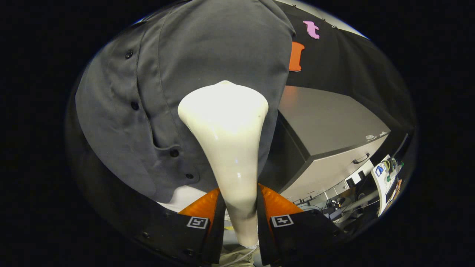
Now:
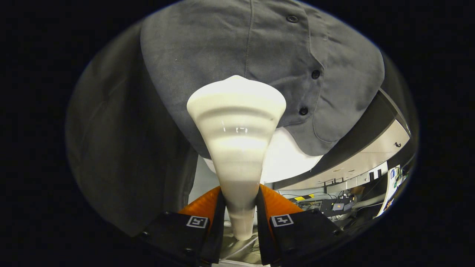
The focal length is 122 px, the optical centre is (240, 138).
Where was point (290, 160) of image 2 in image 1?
hidden
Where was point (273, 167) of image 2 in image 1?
hidden
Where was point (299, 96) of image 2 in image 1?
[174, 169]
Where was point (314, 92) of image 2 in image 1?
[183, 163]
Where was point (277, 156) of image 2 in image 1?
hidden
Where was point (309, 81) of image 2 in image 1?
[172, 159]
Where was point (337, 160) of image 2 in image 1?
hidden
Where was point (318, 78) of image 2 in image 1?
[178, 153]
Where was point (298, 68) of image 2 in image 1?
[157, 154]
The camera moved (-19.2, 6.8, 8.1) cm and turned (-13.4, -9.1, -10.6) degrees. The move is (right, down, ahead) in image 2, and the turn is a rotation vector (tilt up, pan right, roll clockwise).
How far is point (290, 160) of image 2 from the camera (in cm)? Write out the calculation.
Same point in image 1: hidden, so can't triangulate
Depth: about 30.3 cm
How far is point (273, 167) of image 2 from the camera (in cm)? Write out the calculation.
Same point in image 1: hidden, so can't triangulate
Depth: about 33.3 cm
